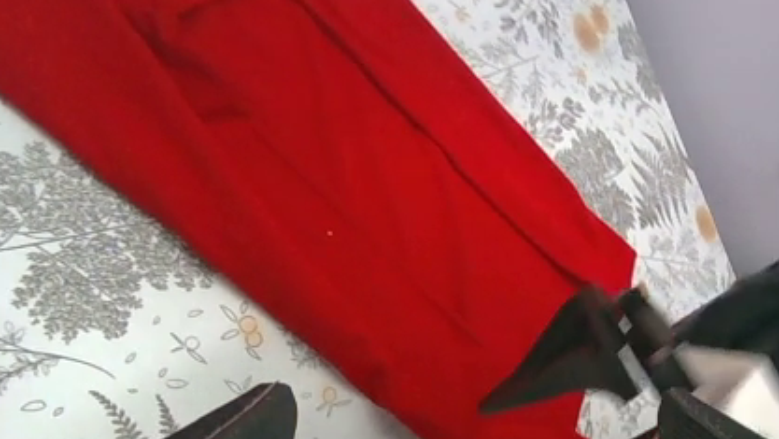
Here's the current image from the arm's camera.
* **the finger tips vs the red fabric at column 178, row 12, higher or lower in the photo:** lower
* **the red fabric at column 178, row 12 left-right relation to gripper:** left
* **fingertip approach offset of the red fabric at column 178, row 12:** 10.6 inches
